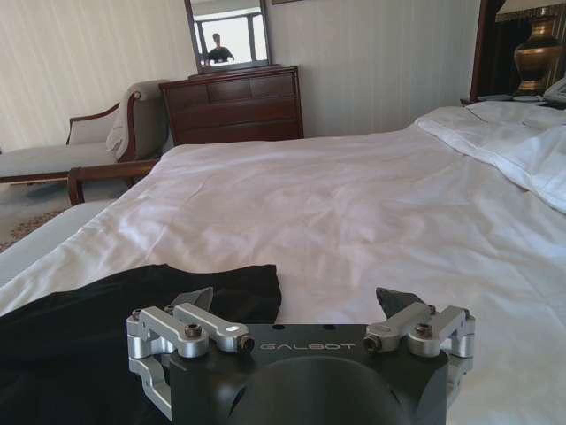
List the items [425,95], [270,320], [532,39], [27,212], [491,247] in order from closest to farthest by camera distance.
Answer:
[270,320]
[491,247]
[532,39]
[27,212]
[425,95]

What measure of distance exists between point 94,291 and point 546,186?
882 millimetres

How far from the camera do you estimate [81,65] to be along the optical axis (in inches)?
129.62

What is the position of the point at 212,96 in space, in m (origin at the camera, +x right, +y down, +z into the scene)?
(-0.552, -0.980, 2.877)

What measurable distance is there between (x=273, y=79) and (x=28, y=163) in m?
2.29

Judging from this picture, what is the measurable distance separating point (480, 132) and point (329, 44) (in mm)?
2364

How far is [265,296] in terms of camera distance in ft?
1.64

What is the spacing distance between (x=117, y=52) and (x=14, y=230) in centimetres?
182.8

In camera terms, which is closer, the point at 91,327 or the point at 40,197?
the point at 91,327

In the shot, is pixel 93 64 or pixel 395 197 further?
pixel 93 64

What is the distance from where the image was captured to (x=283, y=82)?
110.51 inches

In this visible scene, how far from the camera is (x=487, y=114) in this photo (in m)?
1.33

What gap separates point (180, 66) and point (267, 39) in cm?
85.7

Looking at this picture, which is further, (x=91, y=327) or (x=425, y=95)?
(x=425, y=95)

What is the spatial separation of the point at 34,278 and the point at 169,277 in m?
0.30

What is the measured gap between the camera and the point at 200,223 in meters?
0.79

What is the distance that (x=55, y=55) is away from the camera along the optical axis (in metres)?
3.27

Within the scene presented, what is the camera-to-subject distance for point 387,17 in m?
2.98

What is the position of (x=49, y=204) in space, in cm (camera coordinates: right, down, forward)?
(-202.5, -8.7, 303.6)

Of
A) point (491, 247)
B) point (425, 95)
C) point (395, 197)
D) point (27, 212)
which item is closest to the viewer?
point (491, 247)

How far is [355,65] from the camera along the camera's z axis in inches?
124.32

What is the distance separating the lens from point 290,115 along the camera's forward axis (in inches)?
114.16

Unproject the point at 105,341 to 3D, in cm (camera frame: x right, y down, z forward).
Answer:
(-21.9, 15.9, 43.3)
